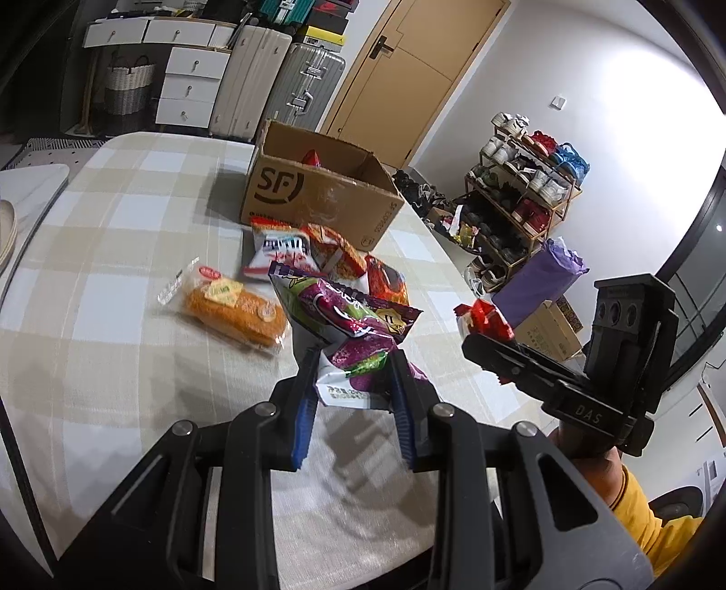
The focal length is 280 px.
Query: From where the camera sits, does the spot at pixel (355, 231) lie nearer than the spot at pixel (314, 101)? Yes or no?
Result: yes
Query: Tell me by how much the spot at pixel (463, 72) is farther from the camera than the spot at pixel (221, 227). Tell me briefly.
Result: 188.9 centimetres more distance.
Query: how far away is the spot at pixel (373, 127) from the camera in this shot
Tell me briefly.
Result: 264.8 centimetres.
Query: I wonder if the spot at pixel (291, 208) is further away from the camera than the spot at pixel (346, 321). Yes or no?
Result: yes
